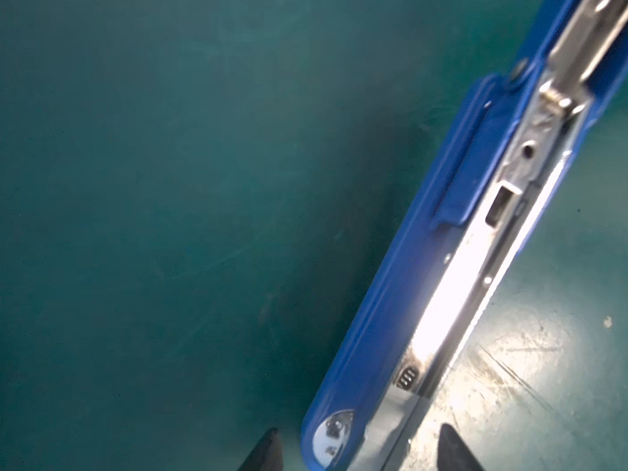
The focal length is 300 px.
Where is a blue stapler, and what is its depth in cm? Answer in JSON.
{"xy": [527, 114], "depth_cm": 8.4}
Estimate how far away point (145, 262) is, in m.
0.12
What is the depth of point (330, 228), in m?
0.13
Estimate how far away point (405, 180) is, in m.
0.14
